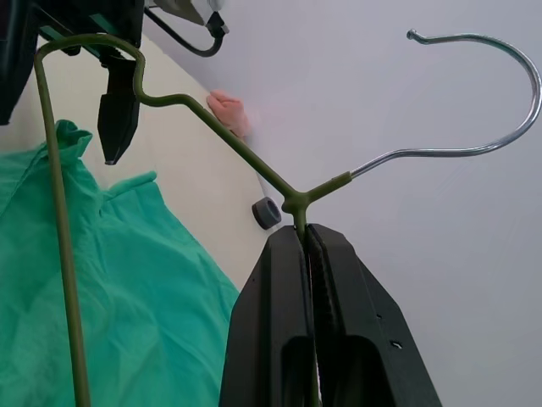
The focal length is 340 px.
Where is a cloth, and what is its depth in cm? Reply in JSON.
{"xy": [229, 109], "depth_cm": 87.8}
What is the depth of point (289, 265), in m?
0.072
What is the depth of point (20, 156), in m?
0.255
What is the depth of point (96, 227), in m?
0.291
